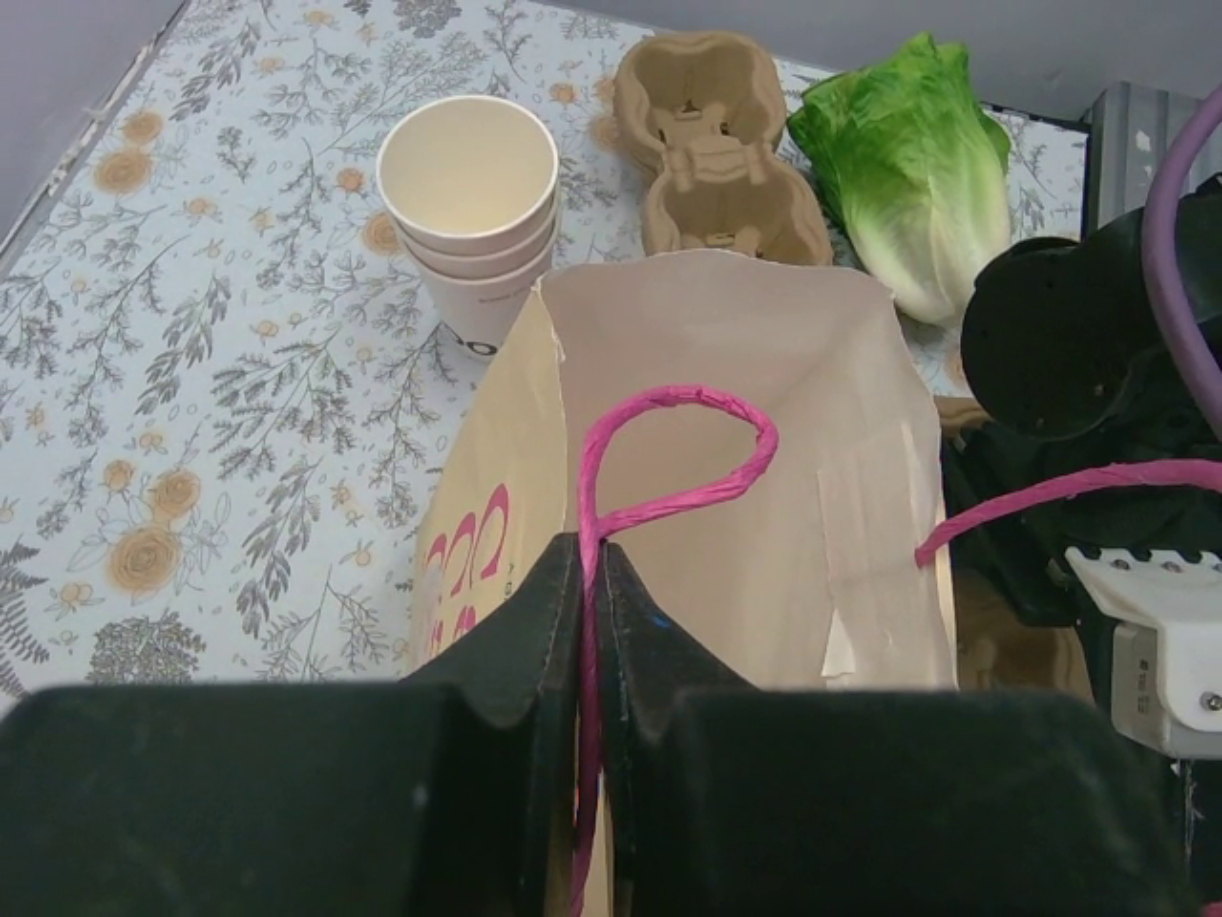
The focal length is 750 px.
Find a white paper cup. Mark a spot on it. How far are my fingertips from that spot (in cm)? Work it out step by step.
Where the fingertips would meet: pixel (589, 556), depth ≈ 14.9 cm
White paper cup: pixel (468, 167), depth ≈ 38.1 cm
Ahead = object depth - fingertip depth = 38.1 - 14.9 = 23.2 cm
Right of the fingertips ≈ -6.3 cm
Down from the fingertips ≈ -17.0 cm
Straight-line distance = √(ahead² + right² + down²) = √(23.2² + (-6.3)² + (-17.0)²) = 29.4 cm
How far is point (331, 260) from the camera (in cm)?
50.8
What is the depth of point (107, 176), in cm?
52.8
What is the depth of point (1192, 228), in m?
0.199
